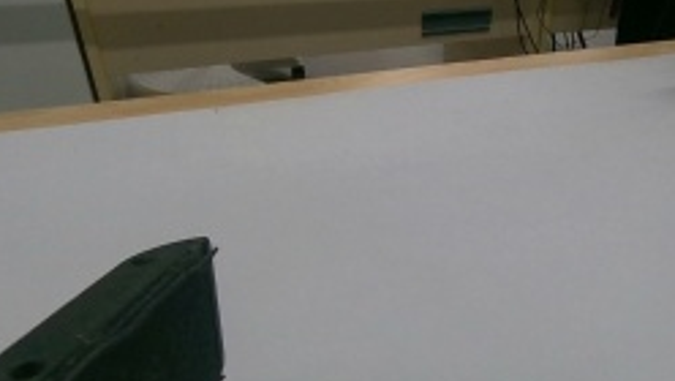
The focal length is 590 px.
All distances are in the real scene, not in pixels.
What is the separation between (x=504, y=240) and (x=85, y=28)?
51.72 inches

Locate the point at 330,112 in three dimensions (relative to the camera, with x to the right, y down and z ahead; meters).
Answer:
(-0.003, -0.055, 0.434)

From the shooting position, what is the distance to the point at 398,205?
31.7cm

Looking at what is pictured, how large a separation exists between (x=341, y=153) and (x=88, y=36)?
1.188 m

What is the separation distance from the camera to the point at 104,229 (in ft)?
1.014

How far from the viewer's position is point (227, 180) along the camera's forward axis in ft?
1.147

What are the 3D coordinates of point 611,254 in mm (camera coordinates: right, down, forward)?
(132, 31, 268)

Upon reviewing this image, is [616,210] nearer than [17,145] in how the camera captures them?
Yes

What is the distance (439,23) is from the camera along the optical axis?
160.4 cm

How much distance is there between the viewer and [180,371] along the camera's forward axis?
0.276 ft

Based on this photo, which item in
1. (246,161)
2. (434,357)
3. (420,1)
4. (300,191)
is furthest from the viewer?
(420,1)

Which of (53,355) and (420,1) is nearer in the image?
(53,355)

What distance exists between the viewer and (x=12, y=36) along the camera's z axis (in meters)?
1.329

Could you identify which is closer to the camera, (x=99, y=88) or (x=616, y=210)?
(x=616, y=210)

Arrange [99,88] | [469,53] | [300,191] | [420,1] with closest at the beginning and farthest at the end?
[300,191], [99,88], [420,1], [469,53]

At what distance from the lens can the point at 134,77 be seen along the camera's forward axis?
1796 mm

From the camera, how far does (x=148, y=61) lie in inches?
57.29

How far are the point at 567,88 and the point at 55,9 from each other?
117.8 cm

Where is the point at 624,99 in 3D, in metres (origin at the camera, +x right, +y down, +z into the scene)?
(0.229, -0.074, 0.446)

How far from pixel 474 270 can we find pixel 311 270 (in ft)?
0.243

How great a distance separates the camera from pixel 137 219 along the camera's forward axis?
31.8cm

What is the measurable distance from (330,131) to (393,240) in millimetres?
137

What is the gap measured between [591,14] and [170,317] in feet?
6.181
